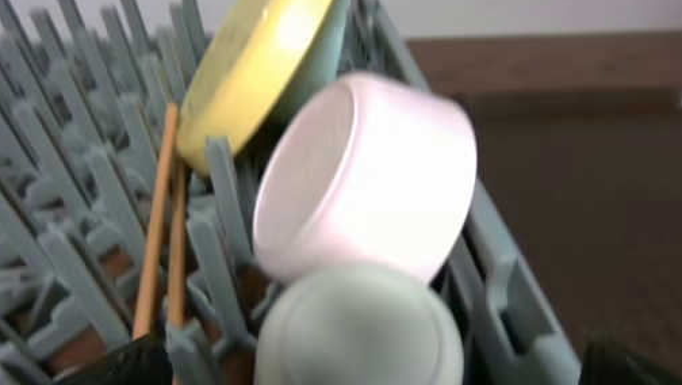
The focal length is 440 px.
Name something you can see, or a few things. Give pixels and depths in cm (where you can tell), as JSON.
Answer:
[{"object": "blue bowl", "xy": [337, 19]}, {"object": "yellow plate", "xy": [260, 56], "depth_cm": 21.5}, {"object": "blurred small cup", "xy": [353, 355], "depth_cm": 11.5}]

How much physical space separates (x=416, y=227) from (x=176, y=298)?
0.131 metres

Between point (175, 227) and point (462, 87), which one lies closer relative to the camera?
point (175, 227)

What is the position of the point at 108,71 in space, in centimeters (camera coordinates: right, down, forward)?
(-20.0, -10.4, 39.5)

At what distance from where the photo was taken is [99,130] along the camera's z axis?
33.0 cm

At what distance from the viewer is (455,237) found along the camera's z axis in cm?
16.6

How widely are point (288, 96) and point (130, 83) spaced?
22.7cm

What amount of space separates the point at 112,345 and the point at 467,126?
7.58 inches

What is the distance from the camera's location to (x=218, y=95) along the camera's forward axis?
0.230 metres

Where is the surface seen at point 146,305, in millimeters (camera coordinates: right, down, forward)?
(-93, 55, 215)

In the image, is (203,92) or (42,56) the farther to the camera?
(42,56)

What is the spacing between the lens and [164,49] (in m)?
0.342

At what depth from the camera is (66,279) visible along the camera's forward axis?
0.596ft

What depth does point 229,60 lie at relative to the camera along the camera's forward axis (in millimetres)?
240

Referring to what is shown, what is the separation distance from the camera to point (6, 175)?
1.093 feet

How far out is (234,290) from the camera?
201mm

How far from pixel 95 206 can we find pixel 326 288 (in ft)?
0.767
